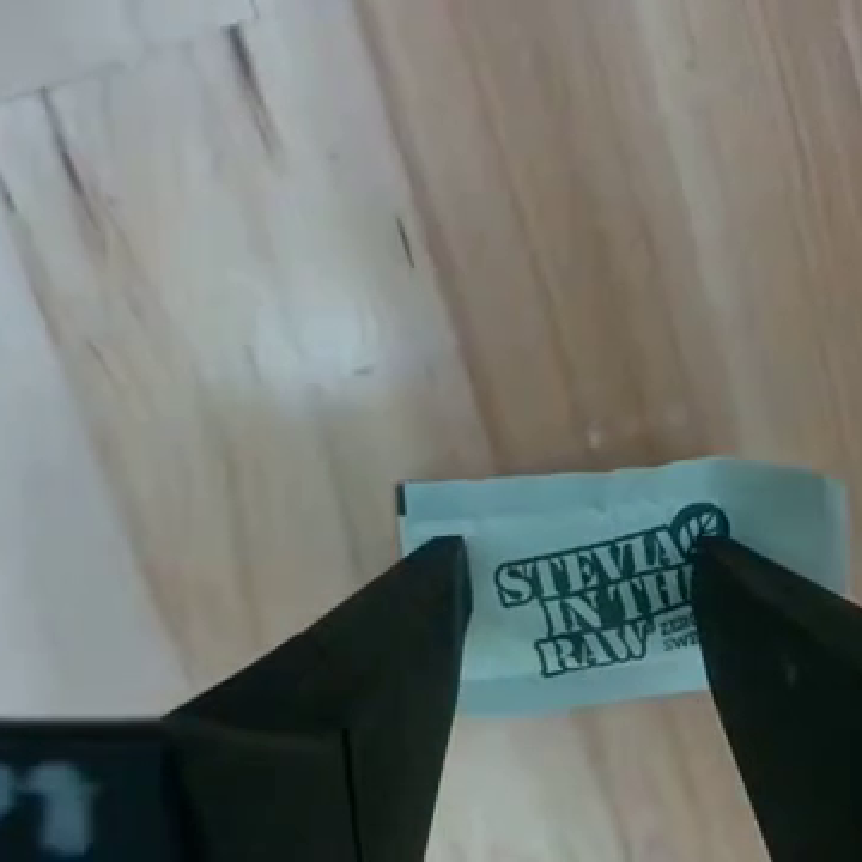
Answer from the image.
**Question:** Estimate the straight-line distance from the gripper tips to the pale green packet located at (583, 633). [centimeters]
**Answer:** My estimate: 1.1 centimetres.

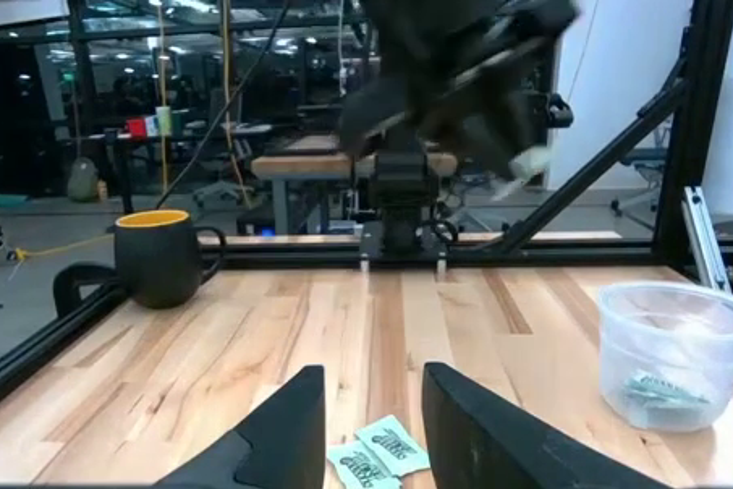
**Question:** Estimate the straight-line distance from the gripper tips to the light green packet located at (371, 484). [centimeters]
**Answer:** My estimate: 25.3 centimetres.

